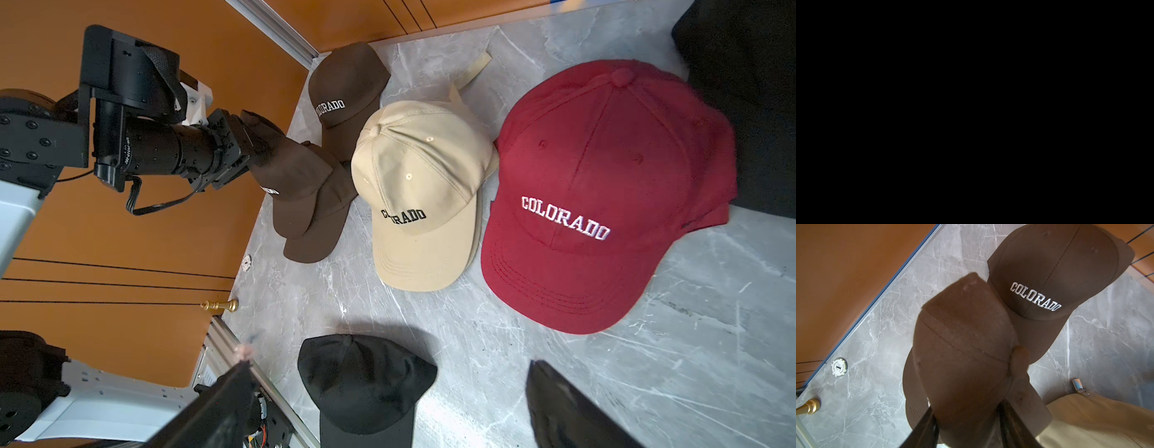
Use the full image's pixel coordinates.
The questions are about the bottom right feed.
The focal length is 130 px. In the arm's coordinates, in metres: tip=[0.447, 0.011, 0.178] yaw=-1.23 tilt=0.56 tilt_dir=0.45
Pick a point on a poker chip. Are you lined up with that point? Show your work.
Poker chip: pixel (839, 367)
Going straight down, the gripper lands at: (976, 367)
Error right in the picture ≈ -0.317 m
Error up in the picture ≈ -0.002 m
Picture right, in the arm's axes = (cos(yaw), sin(yaw)) = (cos(-1.23), sin(-1.23)) = (0.334, -0.942)
Picture up, in the arm's axes = (-sin(yaw), cos(yaw)) = (0.942, 0.334)
Move = error right · picture right + error up · picture up = -0.317 · (0.334, -0.942) + (-0.002) · (0.942, 0.334) = (-0.108, 0.298) m
Goal = tip + move = (0.447, 0.011) + (-0.108, 0.298) = (0.339, 0.309) m
Distance to move = √((-0.108)² + 0.298²) = 0.317 m
Lined up (within 0.02 m)? 0.317 ≥ 0.02, so no
